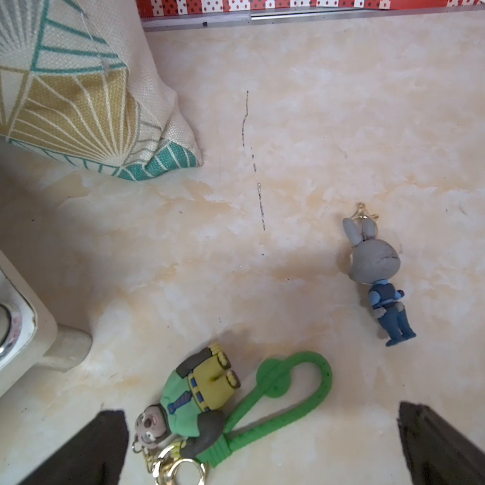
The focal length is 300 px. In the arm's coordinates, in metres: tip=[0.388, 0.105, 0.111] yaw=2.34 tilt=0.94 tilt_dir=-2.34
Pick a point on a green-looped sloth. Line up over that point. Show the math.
Green-looped sloth: pixel (196, 406)
Going straight down, the gripper lands at: (270, 429)
Offset right in the picture ≈ -0.042 m
Offset up in the picture ≈ 0.011 m
Picture right, in the arm's axes = (cos(yaw), sin(yaw)) = (cos(2.34), sin(2.34)) = (-0.696, 0.718)
Picture up, in the arm's axes = (-sin(yaw), cos(yaw)) = (-0.718, -0.696)
Move = offset right * picture right + offset up * picture up = -0.042 * (-0.696, 0.718) + 0.011 * (-0.718, -0.696) = (0.021, -0.038) m
New position = tip + move = (0.388, 0.105) + (0.021, -0.038) = (0.409, 0.067) m
Length of the move = sqrt(0.021^2 + (-0.038)^2) = 0.043 m
Already lined up (within 0.02 m)? 0.043 >= 0.02, so no
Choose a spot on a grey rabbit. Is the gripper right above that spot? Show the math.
Grey rabbit: pixel (379, 277)
Going straight down, the gripper lands at: (270, 429)
Offset right in the picture ≈ 0.073 m
Offset up in the picture ≈ 0.084 m
Picture right, in the arm's axes = (cos(yaw), sin(yaw)) = (cos(2.34), sin(2.34)) = (-0.696, 0.718)
Picture up, in the arm's axes = (-sin(yaw), cos(yaw)) = (-0.718, -0.696)
Move = offset right * picture right + offset up * picture up = 0.073 * (-0.696, 0.718) + 0.084 * (-0.718, -0.696) = (-0.111, -0.006) m
New position = tip + move = (0.388, 0.105) + (-0.111, -0.006) = (0.277, 0.099) m
Length of the move = sqrt((-0.111)^2 + (-0.006)^2) = 0.111 m
Lined up (within 0.02 m)? 0.111 >= 0.02, so no
